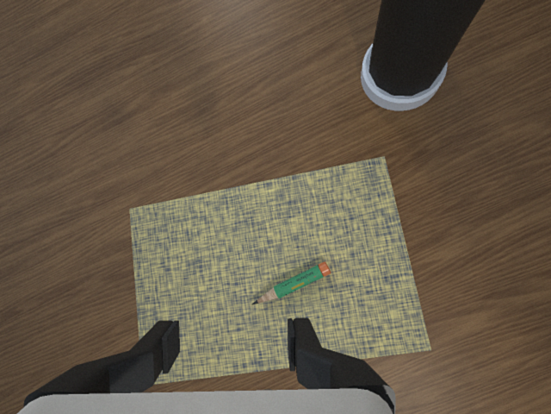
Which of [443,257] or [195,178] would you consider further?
[195,178]

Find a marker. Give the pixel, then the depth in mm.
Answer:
[295, 283], 338 mm

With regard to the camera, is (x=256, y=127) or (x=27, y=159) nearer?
(x=256, y=127)

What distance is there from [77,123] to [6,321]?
0.890ft

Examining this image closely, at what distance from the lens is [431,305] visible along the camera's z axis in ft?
1.07

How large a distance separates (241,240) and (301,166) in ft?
0.37

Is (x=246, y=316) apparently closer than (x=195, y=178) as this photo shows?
Yes

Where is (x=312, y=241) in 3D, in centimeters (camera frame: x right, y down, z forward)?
(4.1, 3.8, 35.7)

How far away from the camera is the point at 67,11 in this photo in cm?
47.5

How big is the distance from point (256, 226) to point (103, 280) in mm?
204

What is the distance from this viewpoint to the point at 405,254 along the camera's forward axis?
0.34 m

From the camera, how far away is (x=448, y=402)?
310 mm

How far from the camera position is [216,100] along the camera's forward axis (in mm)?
408

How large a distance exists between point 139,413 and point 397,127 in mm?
362

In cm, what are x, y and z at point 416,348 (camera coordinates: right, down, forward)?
(14.3, 14.3, 32.1)

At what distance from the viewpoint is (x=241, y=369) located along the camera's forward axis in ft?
1.14

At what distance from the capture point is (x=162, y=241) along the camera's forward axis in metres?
0.39

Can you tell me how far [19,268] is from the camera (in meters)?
0.41
